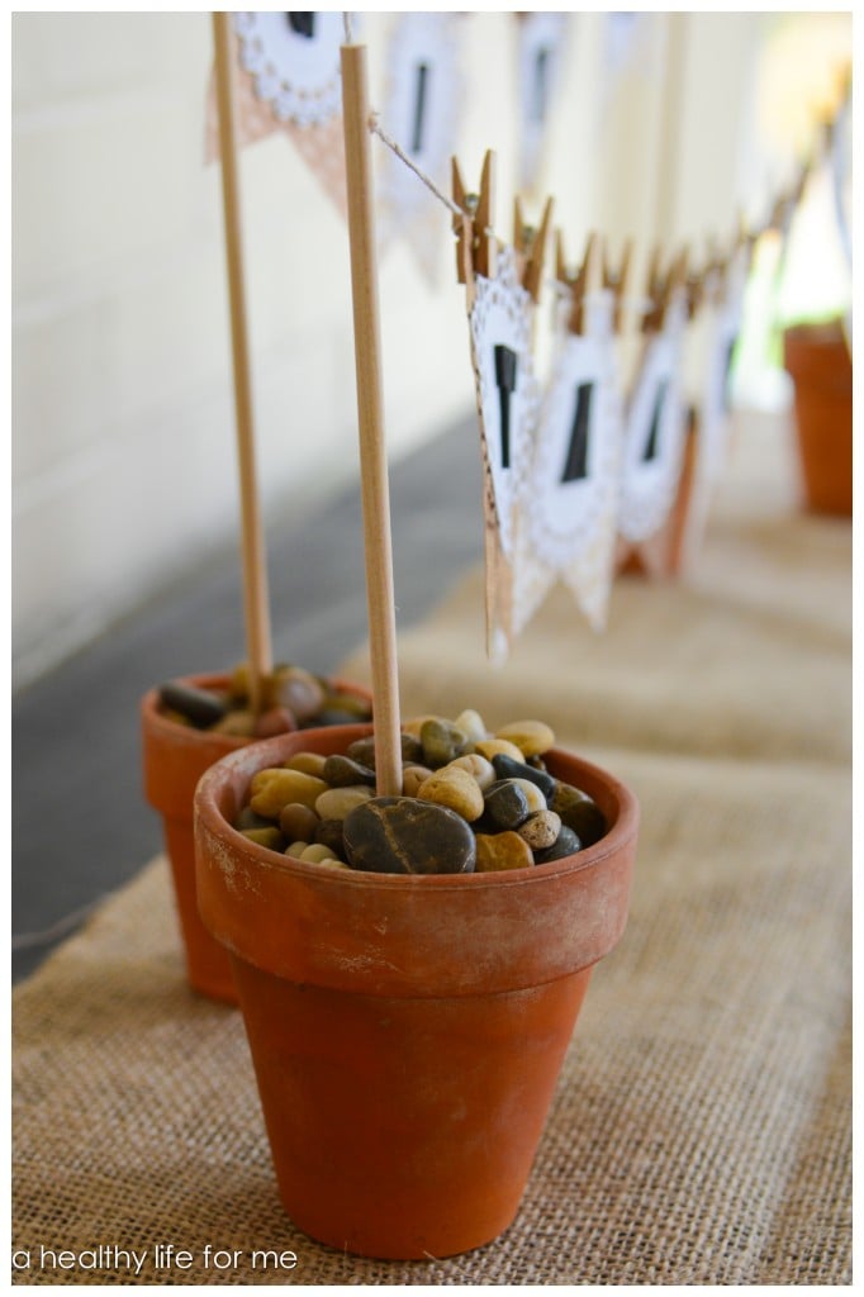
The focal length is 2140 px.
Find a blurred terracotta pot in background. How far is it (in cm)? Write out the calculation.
Location: (822, 413)
Edges: (815, 324), (830, 511)
Apparent size = √((830 − 815)² + (511 − 324)²) = 188 px
Actual size ≈ 10.4 cm
Depth = focal length × actual size / apparent size = 2140 × 10.4 / 188 = 118.4 cm
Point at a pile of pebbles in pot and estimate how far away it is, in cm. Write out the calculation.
Location: (433, 809)
Edges: (241, 809), (592, 799)
Apparent size = √((592 − 241)² + (809 − 799)²) = 351 px
Actual size ≈ 9.0 cm
Depth = focal length × actual size / apparent size = 2140 × 9.0 / 351 = 54.9 cm
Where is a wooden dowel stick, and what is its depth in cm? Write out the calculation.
Location: (373, 423)
Edges: (352, 44), (388, 792)
Apparent size = √((388 − 352)² + (792 − 44)²) = 749 px
Actual size ≈ 18.5 cm
Depth = focal length × actual size / apparent size = 2140 × 18.5 / 749 = 52.9 cm
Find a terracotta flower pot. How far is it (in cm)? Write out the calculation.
Location: (406, 1015)
Edges: (366, 726), (425, 1255)
Apparent size = √((425 − 366)² + (1255 − 726)²) = 532 px
Actual size ≈ 13.3 cm
Depth = focal length × actual size / apparent size = 2140 × 13.3 / 532 = 53.5 cm
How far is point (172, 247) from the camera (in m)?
0.958
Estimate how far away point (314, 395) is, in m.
1.172
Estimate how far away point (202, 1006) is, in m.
0.679
